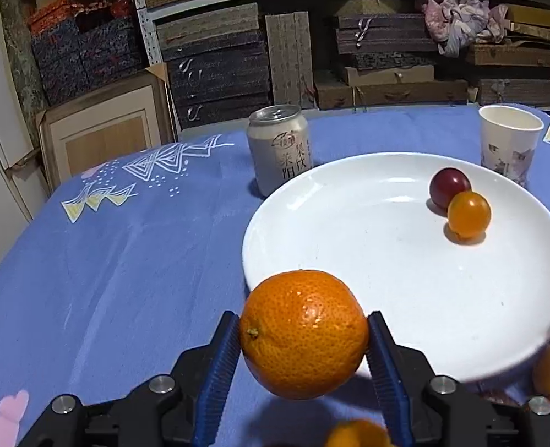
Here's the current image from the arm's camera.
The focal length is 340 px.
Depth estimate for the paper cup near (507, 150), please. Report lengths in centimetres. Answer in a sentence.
Seen from the camera, the paper cup near (507, 150) lies at a depth of 26.7 cm.
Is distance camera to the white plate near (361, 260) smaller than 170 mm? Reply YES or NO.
NO
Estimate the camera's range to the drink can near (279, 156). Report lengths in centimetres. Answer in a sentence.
The drink can near (279, 156) has a depth from the camera of 32.7 cm.
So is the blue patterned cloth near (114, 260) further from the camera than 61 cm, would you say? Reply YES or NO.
NO
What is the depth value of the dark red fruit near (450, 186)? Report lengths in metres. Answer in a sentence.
In this image, the depth of the dark red fruit near (450, 186) is roughly 0.266 m.
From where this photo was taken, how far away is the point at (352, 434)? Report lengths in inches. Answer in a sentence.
From the viewpoint of this photo, the point at (352, 434) is 4.9 in away.
